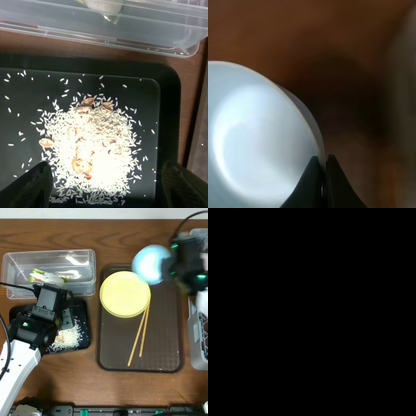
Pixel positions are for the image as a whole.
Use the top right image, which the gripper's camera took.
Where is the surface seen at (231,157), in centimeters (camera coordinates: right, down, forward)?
(-6.1, 4.2, 14.6)

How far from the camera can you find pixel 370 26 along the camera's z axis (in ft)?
1.079

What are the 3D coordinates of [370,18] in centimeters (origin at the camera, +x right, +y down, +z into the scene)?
(10.7, -15.6, 33.4)

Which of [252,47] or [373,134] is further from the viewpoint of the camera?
[252,47]

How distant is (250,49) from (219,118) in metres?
0.216

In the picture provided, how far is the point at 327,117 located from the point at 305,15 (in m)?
0.198

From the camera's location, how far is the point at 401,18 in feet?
1.077

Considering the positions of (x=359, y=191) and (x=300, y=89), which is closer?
(x=359, y=191)

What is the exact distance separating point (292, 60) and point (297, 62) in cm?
1.0

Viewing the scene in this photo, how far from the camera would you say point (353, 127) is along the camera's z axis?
10.86 inches

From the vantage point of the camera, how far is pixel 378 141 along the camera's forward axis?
0.267 metres

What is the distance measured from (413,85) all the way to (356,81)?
3.49 inches

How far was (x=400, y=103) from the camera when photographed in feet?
0.918

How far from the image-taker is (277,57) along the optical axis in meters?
0.322

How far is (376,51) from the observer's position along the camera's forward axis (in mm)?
312

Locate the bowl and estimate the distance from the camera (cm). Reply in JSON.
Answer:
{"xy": [223, 138], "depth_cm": 14.7}

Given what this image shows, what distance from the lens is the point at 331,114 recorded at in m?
0.284

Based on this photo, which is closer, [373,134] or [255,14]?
[373,134]
